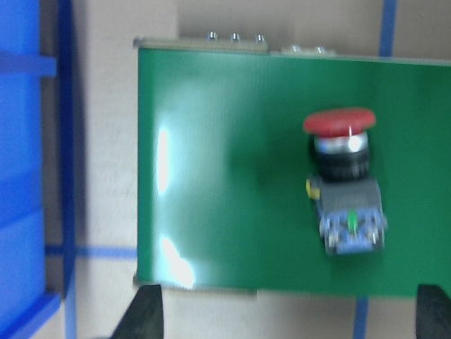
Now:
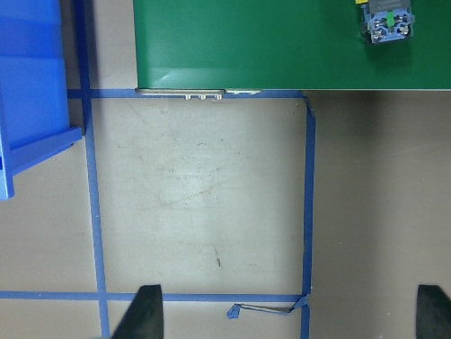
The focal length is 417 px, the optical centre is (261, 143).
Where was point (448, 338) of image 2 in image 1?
on the gripper
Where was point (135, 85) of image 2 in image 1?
[133, 244]
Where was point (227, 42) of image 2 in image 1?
[263, 230]
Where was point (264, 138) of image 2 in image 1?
[297, 316]
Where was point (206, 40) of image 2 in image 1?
[233, 226]
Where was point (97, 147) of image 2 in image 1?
[79, 318]
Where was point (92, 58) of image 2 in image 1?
[80, 209]
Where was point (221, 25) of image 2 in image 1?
[255, 207]
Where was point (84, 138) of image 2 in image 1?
[63, 305]
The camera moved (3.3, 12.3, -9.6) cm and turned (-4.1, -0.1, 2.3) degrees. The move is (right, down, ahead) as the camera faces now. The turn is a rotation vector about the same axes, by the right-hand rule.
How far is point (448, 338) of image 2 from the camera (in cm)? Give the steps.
Same point in image 1: it moves with the camera, so can't triangulate
Depth by eye ~ 12.0 cm
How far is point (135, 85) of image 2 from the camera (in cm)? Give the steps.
Same point in image 1: (133, 244)
Lens distortion: small
Without the rotation = (133, 244) rotated by (4.1, 0.1, -2.3) degrees = (139, 218)
Disparity in y = 218 - 85 = 133 px
Pixels from centre = 218 - 143 = 75 px
Depth = (focal length * move down - pixels from centre * move ahead) / disparity = (417 * 12.3 - 75 * (-9.6)) / 133 = (5129.1 - (-720)) / 133 = 5849.1 / 133 = 44.0 cm
